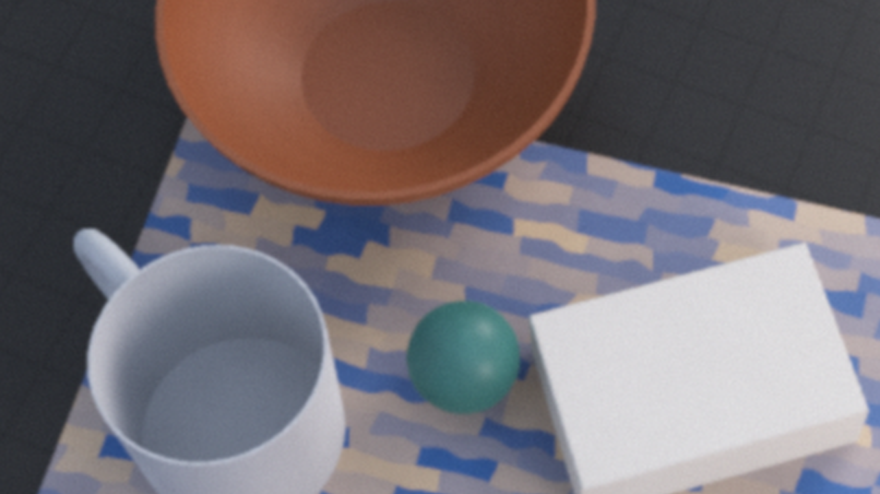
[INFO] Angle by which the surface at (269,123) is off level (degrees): 39
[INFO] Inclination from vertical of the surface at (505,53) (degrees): 53
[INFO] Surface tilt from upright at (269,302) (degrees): 2
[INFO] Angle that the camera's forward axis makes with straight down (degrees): 26
